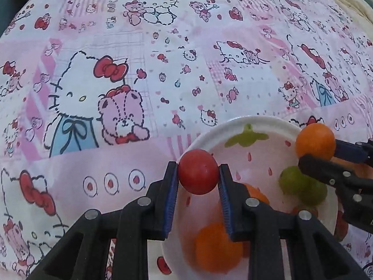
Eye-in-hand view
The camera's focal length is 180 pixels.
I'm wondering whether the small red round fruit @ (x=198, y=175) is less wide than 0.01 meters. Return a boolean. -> False
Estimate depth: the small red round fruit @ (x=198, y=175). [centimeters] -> 10.2 centimeters.
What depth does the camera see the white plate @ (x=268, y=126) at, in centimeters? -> 17.5 centimeters.
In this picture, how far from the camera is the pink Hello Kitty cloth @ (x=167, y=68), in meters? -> 0.187 meters.
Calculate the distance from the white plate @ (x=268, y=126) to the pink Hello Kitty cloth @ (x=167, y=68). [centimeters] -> 12.5 centimeters.
